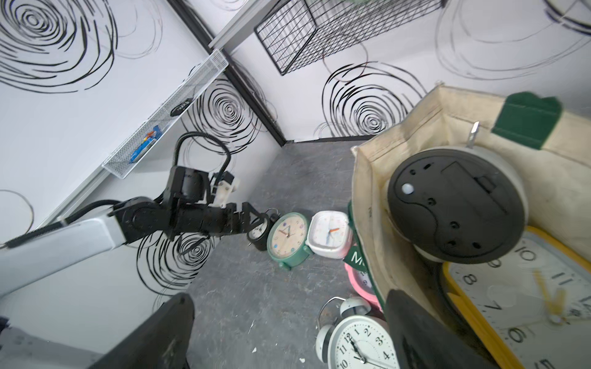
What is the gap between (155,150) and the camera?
65.4cm

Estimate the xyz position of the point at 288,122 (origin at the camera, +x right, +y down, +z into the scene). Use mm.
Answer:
(-3, -237, 856)

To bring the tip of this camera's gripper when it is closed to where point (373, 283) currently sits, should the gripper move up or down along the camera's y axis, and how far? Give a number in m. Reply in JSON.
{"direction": "down", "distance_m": 0.028}

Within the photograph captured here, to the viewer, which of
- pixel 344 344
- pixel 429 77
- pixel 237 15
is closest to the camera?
pixel 344 344

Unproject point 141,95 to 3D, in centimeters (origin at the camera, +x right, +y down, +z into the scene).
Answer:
(-44.1, -24.6, 61.5)

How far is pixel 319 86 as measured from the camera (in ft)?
2.088

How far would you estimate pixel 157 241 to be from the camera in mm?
682

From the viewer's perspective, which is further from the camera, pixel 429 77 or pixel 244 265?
pixel 244 265

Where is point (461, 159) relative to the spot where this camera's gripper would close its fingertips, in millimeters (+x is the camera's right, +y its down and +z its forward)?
(160, -72, 96)

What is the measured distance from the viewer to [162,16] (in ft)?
2.061

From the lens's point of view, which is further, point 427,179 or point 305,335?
point 305,335

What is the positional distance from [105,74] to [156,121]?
168mm

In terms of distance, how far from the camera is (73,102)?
0.528 metres

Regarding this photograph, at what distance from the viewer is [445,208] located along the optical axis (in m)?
0.214

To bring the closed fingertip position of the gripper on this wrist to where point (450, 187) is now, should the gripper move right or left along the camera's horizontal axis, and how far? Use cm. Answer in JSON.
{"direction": "right", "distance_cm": 16.0}

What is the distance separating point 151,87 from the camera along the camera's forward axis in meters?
0.629

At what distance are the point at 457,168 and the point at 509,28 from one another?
0.319m

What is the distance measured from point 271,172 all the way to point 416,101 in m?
0.516

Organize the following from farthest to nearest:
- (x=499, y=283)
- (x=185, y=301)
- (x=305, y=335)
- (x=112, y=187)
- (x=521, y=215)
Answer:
(x=112, y=187), (x=305, y=335), (x=499, y=283), (x=521, y=215), (x=185, y=301)

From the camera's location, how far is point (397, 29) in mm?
416

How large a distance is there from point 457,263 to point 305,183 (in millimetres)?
464

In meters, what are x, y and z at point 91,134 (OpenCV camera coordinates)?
(-0.531, -0.124, 0.554)

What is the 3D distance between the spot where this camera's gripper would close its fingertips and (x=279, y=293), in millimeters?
422

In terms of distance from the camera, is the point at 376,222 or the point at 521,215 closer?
the point at 521,215

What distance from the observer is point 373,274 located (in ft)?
0.582

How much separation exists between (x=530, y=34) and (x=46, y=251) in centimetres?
78.0

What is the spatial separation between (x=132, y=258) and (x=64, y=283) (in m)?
0.150
